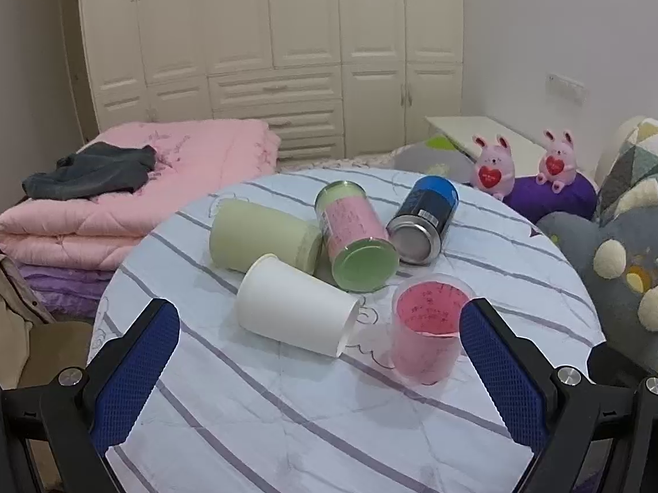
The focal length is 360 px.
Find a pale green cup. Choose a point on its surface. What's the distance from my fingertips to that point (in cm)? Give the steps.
Where the fingertips would meet: pixel (316, 293), depth ≈ 13.1 cm
Pale green cup: pixel (262, 237), depth ≈ 33.9 cm
Ahead = object depth - fingertip depth = 33.9 - 13.1 = 20.8 cm
Right of the fingertips ≈ -5.2 cm
Down from the fingertips ≈ 0.1 cm
Straight-line distance = sqrt(ahead^2 + right^2 + down^2) = sqrt(20.8^2 + (-5.2)^2 + 0.1^2) = 21.4 cm
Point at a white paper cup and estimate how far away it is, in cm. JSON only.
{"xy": [293, 312], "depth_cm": 25.4}
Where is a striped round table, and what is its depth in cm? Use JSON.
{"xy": [301, 443], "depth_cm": 19.8}
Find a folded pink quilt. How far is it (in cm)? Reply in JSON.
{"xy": [191, 178], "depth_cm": 102.7}
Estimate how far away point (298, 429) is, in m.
0.208
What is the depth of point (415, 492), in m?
0.157
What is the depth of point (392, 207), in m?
0.481
